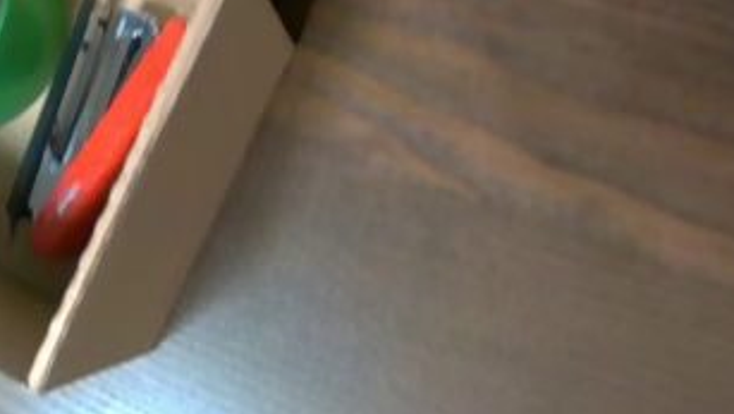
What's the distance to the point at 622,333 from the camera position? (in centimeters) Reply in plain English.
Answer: The camera sees the point at 622,333 at a depth of 29cm.
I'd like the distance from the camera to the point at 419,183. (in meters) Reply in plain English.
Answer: The point at 419,183 is at a depth of 0.30m.
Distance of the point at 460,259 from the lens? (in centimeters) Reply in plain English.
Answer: The estimated depth of the point at 460,259 from the camera is 30cm.
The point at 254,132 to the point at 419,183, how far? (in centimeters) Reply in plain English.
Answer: As the crow flies, the point at 254,132 to the point at 419,183 is 7cm.
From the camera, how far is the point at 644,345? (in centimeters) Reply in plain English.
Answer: Measured from the camera, the point at 644,345 is 29cm away.
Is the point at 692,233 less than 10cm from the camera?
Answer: nope
